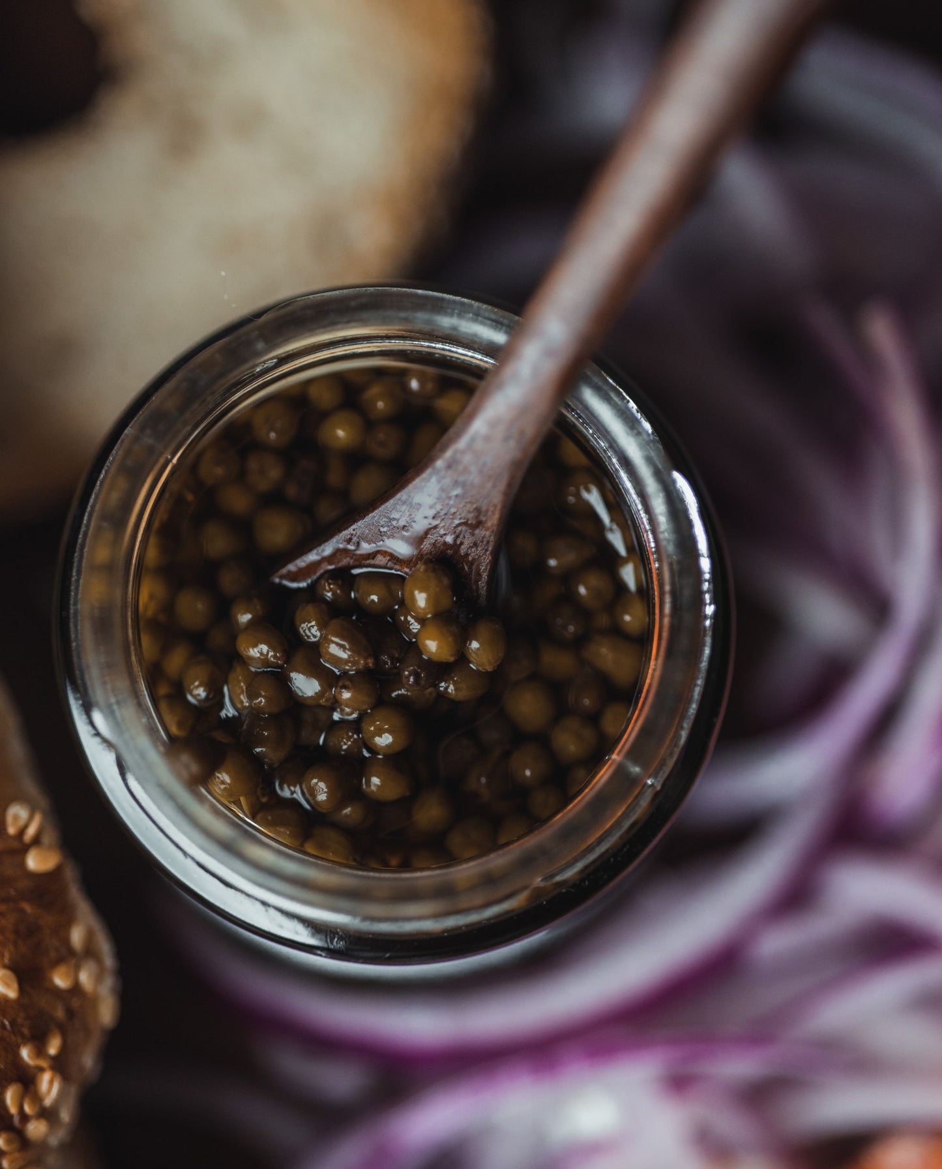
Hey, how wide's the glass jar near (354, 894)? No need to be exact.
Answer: About 7 centimeters across.
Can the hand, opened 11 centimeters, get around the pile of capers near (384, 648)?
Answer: yep
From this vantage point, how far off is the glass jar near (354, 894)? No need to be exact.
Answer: Approximately 14 centimeters.
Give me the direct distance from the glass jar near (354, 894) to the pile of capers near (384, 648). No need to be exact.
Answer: Approximately 2 centimeters.
